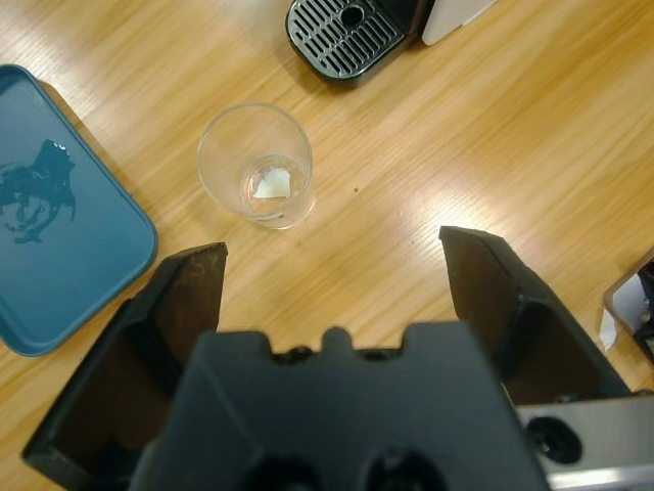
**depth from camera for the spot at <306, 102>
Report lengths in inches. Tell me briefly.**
Around 10.6 inches.

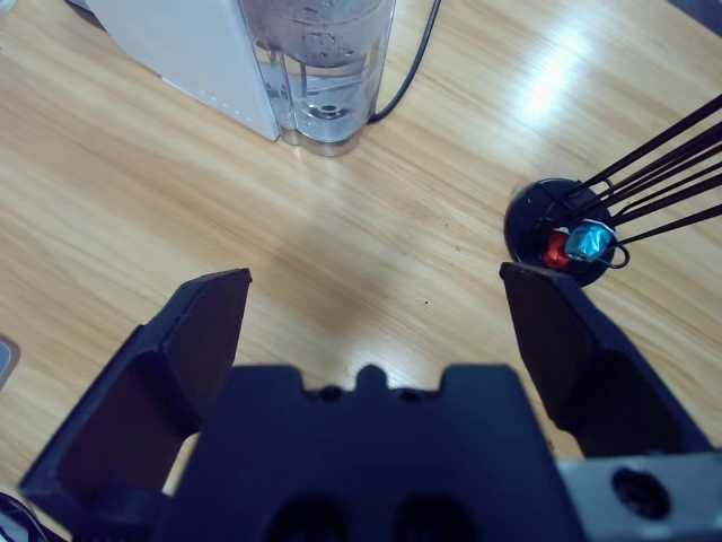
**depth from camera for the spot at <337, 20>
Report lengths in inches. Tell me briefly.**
Around 7.0 inches.

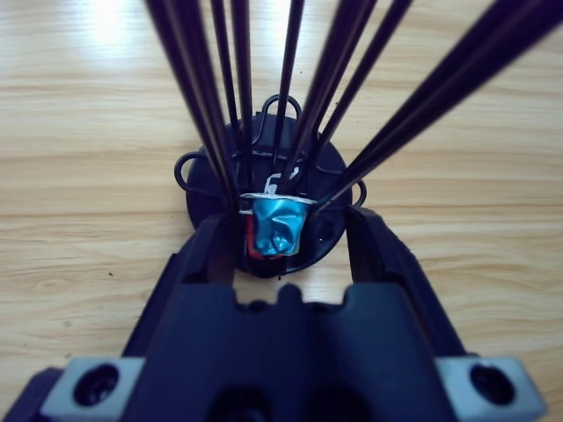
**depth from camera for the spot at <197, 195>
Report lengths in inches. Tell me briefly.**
Around 6.4 inches.

